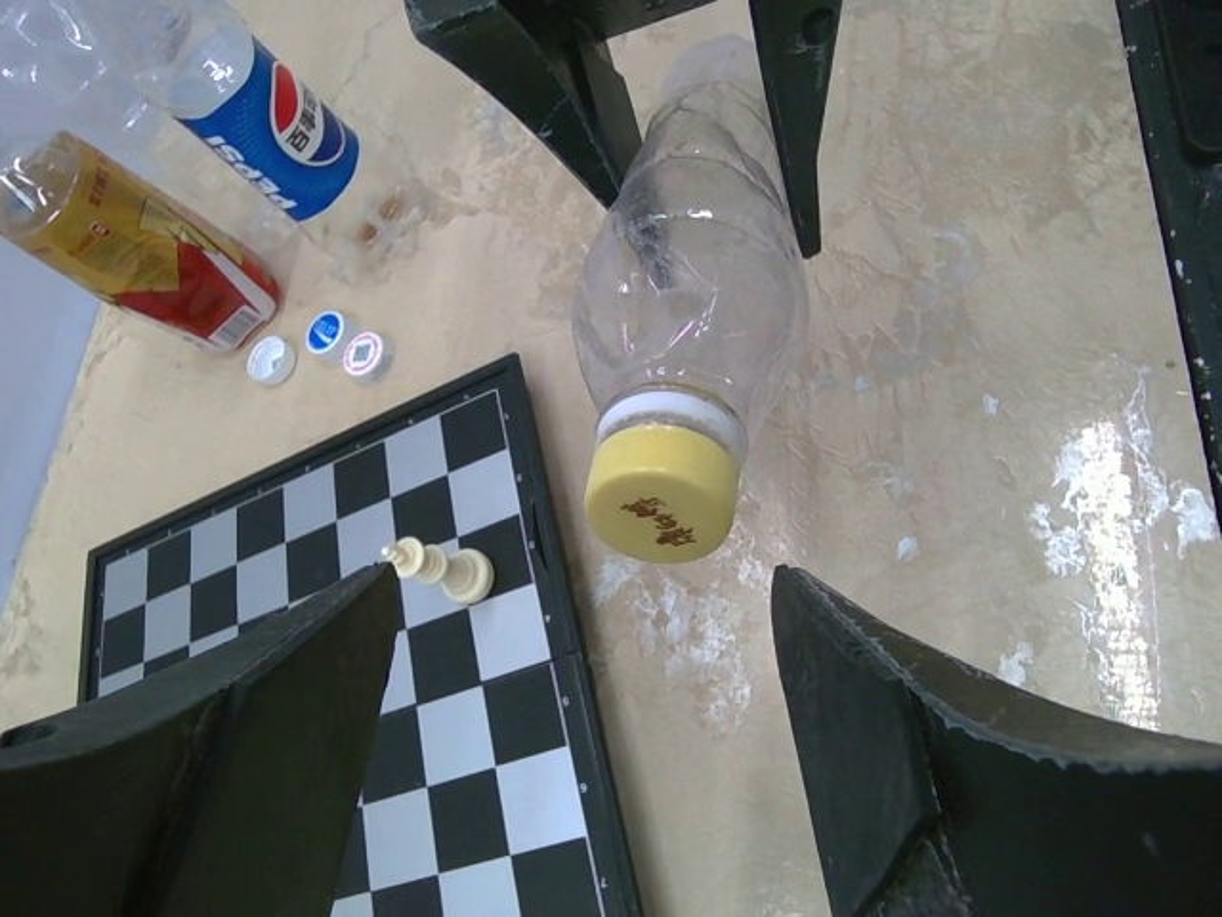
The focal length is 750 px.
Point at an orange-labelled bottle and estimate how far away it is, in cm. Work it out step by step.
Position in the image: (142, 241)
Edge pixels: (101, 298), (167, 195)
Apparent span = √((167 - 101)² + (298 - 195)²) = 122 px
True span ≈ 7.3 cm
Distance = focal length × true span / apparent span = 750 × 7.3 / 122 = 44.9 cm
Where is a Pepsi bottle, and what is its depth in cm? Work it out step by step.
Position in the image: (260, 115)
Edge pixels: (214, 152), (289, 71)
Apparent span = √((289 - 214)² + (152 - 71)²) = 110 px
True span ≈ 5.6 cm
Distance = focal length × true span / apparent span = 750 × 5.6 / 110 = 38.2 cm
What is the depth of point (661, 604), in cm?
33.7
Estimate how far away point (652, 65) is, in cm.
44.5
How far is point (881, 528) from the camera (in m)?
0.312
